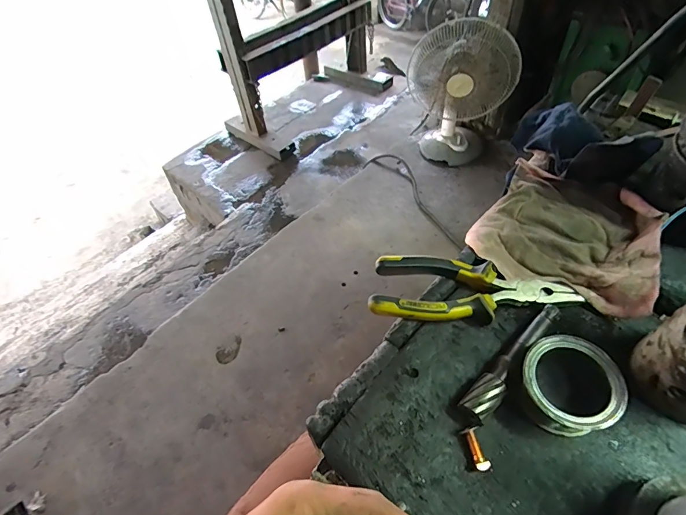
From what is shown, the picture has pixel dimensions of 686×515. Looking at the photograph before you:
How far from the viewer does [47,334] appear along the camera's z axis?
80.61 inches

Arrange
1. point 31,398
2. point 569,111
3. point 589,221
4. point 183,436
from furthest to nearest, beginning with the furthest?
1. point 31,398
2. point 183,436
3. point 569,111
4. point 589,221

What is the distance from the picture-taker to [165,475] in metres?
1.067

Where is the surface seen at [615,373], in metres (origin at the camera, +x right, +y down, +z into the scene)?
(0.187, 0.080, 0.265)

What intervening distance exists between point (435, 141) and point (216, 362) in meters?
1.440

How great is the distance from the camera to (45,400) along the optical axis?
1.543m

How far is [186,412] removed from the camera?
3.824 ft

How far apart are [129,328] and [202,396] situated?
0.722 m

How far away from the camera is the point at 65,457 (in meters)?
1.127

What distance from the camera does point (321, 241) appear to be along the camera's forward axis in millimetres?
1534

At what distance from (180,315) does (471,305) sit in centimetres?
131.4

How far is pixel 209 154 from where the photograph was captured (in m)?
2.649

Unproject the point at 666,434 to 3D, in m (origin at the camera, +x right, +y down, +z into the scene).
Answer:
(0.230, 0.126, 0.274)

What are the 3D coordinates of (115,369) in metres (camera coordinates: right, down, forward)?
(-0.757, 0.372, 1.281)

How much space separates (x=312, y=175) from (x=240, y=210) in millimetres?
486

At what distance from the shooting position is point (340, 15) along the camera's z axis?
229.0 centimetres

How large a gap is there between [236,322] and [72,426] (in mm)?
568

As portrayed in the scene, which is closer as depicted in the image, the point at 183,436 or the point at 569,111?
the point at 569,111

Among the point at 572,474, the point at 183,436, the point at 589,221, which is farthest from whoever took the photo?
the point at 183,436

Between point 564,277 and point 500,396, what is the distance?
13.1 cm

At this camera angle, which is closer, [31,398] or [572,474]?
[572,474]

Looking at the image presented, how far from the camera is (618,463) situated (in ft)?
0.869

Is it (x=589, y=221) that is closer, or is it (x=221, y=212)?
(x=589, y=221)
